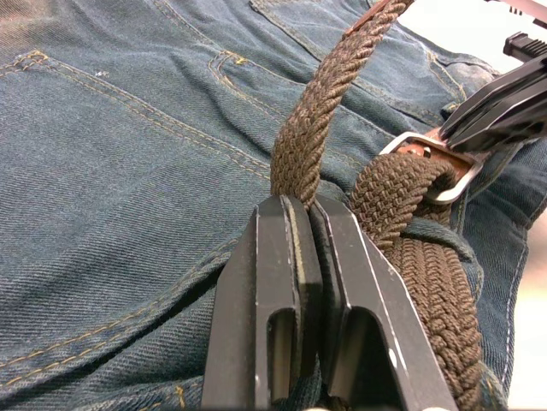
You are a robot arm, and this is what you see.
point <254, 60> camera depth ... 25 cm
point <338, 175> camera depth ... 18 cm
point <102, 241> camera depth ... 13 cm
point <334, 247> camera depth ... 7 cm
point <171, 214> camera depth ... 15 cm
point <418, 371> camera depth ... 5 cm
